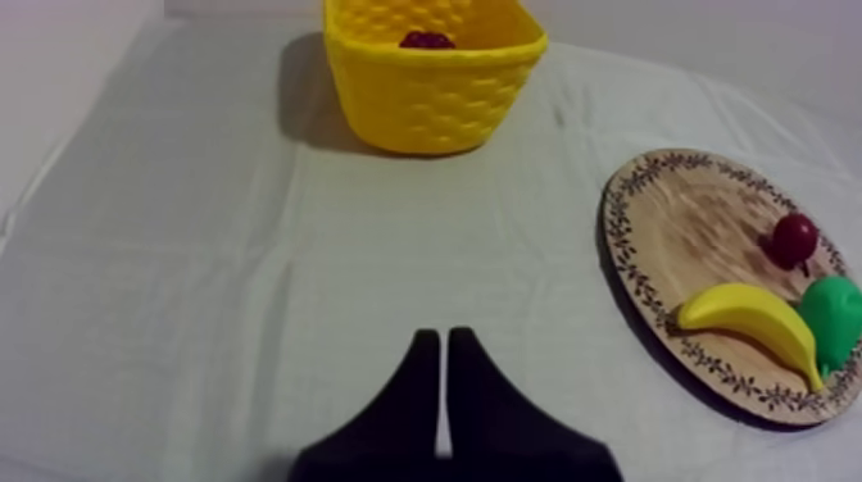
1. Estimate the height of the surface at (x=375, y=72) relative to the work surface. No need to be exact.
approx. 9 cm
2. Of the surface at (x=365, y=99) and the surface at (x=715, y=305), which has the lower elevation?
the surface at (x=715, y=305)
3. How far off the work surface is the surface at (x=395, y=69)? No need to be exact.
approx. 10 cm
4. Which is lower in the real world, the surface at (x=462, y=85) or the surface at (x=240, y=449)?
the surface at (x=240, y=449)
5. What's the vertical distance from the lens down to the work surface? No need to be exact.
approx. 28 cm
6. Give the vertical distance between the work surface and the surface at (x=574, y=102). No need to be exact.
approx. 0 cm
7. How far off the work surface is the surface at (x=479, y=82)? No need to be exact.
approx. 9 cm
